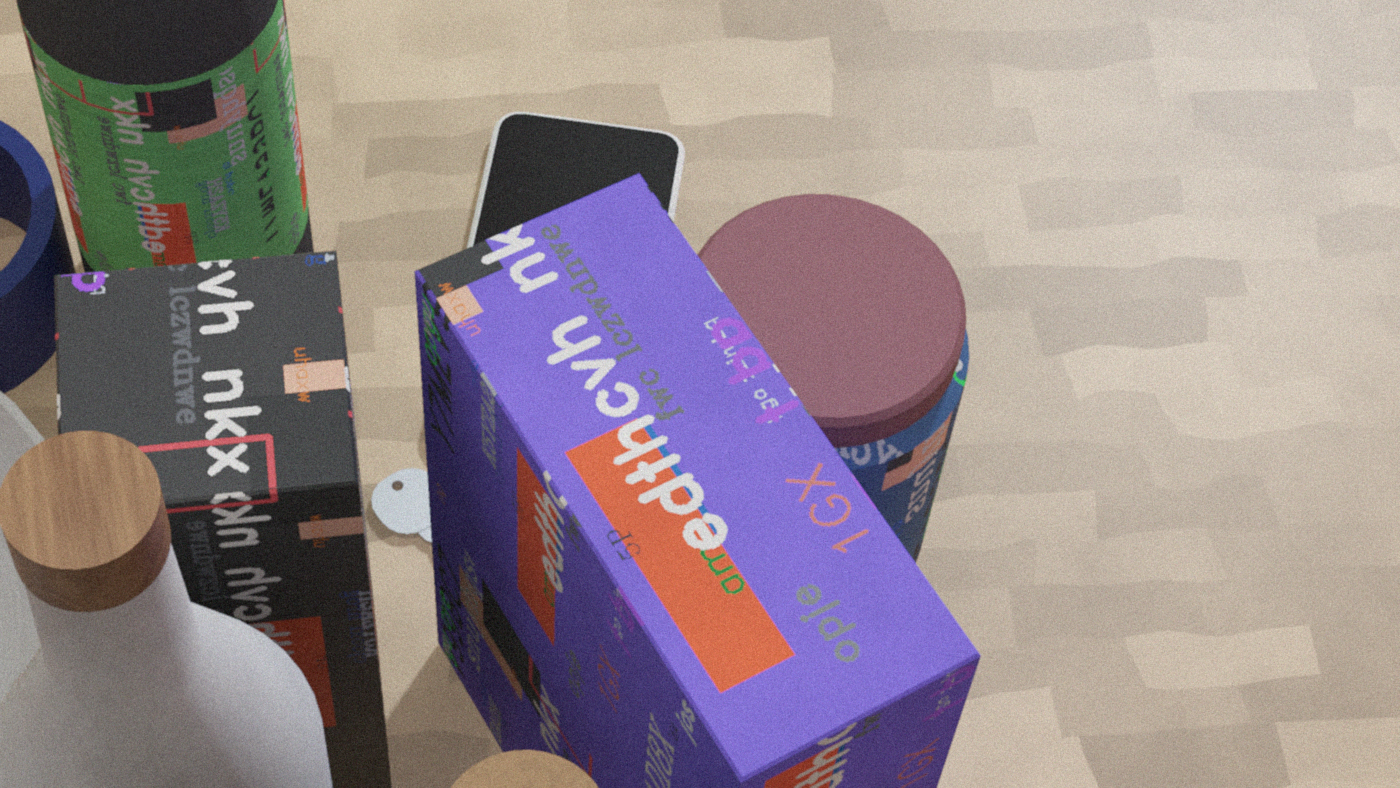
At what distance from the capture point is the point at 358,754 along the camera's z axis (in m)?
0.737

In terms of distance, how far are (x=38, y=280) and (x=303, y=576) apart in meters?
0.223

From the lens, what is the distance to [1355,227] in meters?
0.910

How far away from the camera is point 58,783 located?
0.537m

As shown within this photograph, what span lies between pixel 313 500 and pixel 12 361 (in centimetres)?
25.6

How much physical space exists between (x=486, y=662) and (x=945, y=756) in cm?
17.2

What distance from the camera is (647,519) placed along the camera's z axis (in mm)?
595

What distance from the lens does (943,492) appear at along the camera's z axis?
33.09 inches

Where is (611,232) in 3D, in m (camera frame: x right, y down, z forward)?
(-0.022, -0.040, 0.638)

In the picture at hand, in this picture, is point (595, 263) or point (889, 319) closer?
point (595, 263)

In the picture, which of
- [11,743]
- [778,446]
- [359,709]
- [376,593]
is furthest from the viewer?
[376,593]

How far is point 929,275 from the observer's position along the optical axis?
0.731 meters

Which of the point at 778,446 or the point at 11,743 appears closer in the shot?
the point at 11,743

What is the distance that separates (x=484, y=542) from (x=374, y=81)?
286 mm

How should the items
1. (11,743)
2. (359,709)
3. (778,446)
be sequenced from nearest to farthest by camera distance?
(11,743), (778,446), (359,709)

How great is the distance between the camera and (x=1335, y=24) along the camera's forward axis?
96.1cm

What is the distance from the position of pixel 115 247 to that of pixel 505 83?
0.182 m

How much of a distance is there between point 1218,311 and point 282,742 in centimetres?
43.8

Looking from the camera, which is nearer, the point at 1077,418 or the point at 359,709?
the point at 359,709

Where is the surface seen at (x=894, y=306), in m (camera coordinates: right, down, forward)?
(0.055, -0.025, 0.724)

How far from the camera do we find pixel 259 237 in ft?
2.632

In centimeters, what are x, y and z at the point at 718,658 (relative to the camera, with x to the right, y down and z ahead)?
(0.4, 6.0, 57.6)

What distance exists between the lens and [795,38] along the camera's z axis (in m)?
0.942
